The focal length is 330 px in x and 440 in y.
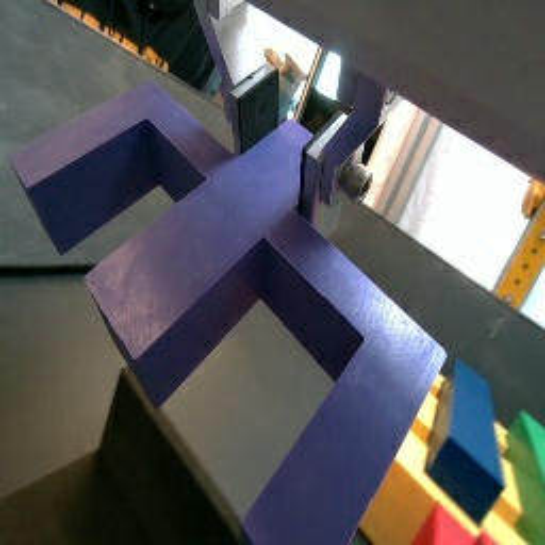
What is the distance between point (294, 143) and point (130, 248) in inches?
4.03

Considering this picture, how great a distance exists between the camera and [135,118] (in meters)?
0.20

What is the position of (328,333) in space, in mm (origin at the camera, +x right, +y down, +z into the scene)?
(29, 21, 152)

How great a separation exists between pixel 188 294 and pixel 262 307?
0.32m

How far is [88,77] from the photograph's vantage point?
1.122 feet

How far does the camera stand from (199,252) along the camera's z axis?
0.15 m

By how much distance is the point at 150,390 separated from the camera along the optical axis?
5.61 inches

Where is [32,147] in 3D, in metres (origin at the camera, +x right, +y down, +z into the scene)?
(-0.128, -0.051, 0.181)

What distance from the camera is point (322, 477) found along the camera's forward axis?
111 mm

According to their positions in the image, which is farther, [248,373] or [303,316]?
[248,373]

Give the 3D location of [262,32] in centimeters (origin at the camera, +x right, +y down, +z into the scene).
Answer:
(-2.7, -135.3, 249.0)

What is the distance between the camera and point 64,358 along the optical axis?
0.738 feet

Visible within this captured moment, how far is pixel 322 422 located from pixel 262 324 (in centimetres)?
29.5

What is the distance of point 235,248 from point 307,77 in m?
2.57

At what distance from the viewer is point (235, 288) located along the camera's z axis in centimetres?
15.8

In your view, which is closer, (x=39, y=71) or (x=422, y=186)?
(x=39, y=71)

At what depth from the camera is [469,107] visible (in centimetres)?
8.6

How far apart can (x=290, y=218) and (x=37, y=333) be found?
0.624 ft

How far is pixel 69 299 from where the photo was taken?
0.892 ft

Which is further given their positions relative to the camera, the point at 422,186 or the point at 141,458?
the point at 422,186

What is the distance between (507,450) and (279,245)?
33.7cm

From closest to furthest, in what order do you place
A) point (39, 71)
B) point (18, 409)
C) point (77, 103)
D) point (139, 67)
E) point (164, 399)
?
1. point (164, 399)
2. point (18, 409)
3. point (39, 71)
4. point (77, 103)
5. point (139, 67)

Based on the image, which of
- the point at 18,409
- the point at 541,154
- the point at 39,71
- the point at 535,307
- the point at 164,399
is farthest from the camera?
the point at 535,307
